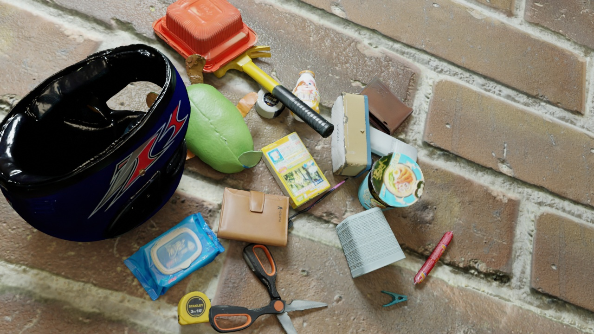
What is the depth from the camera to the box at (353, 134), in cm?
90.3
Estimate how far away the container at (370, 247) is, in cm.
83.8
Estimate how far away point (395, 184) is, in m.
0.810
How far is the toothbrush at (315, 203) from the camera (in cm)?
87.8
